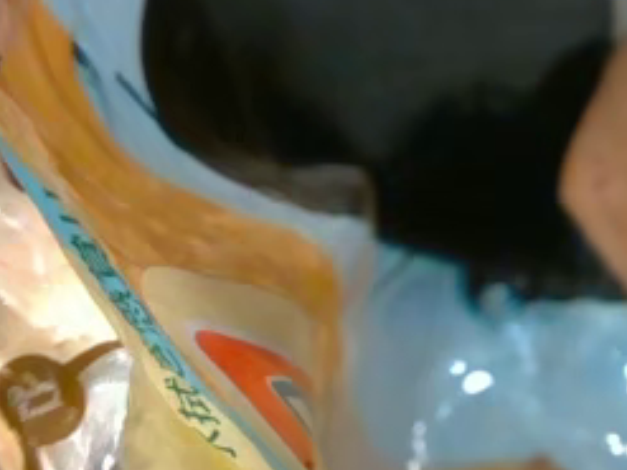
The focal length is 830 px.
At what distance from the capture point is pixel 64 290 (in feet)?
0.72

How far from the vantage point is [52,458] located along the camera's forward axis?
0.22 meters

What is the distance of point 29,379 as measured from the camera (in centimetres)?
21.6

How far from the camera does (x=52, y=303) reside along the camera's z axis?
0.717 feet
